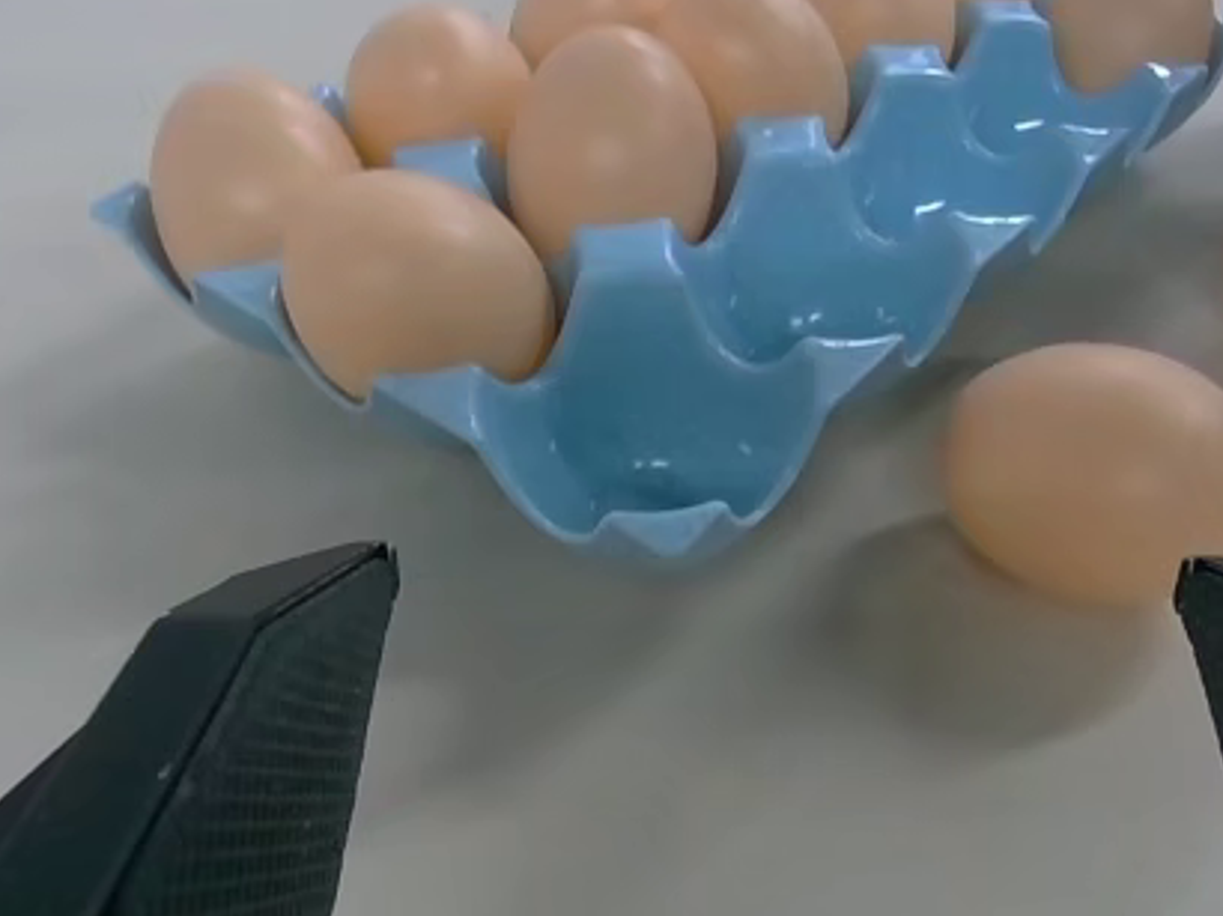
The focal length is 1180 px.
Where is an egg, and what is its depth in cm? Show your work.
Position in the image: (246, 144)
Endpoints: (161, 245), (304, 92)
Size in the image = sqrt((304 - 161)^2 + (245 - 92)^2) = 209 px
True size ≈ 3.7 cm
Distance from the camera = focal length * true size / size in the image = 1180 * 3.7 / 209 = 20.9 cm
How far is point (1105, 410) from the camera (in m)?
0.170
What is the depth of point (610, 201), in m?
0.202
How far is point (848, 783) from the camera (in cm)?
16.4
